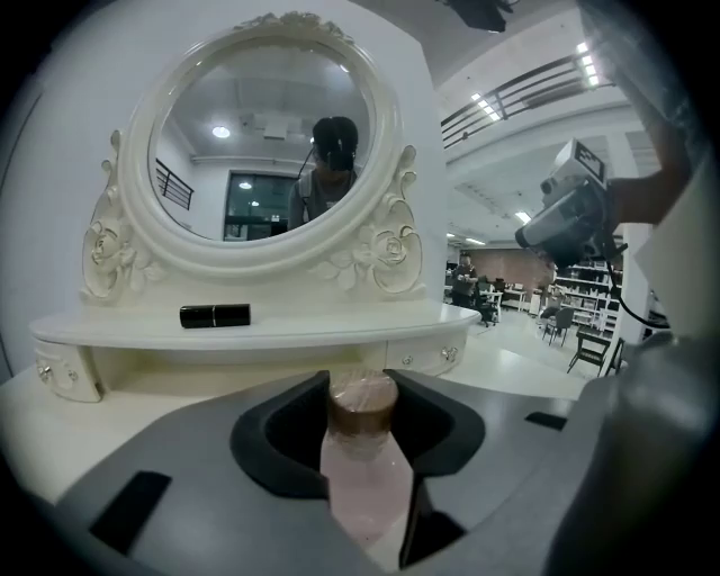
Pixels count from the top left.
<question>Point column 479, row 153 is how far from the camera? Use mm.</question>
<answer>2670 millimetres</answer>
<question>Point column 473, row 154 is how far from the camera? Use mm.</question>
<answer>2819 millimetres</answer>
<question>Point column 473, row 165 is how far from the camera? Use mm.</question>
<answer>2929 millimetres</answer>
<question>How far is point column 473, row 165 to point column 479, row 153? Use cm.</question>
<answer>32 centimetres</answer>
